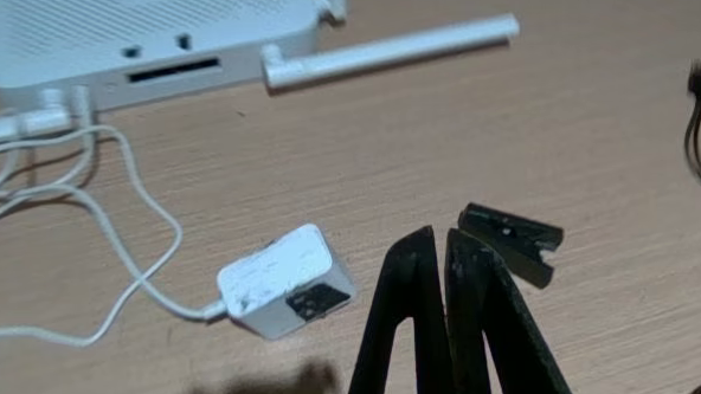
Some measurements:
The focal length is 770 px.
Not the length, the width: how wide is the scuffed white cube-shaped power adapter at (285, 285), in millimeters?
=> About 60 mm across.
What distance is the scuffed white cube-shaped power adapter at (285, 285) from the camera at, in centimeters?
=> It's about 37.8 cm away.
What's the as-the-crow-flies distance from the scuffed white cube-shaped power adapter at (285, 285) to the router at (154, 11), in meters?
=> Estimated: 0.234 m.
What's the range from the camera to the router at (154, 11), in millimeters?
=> It's roughly 495 mm from the lens.
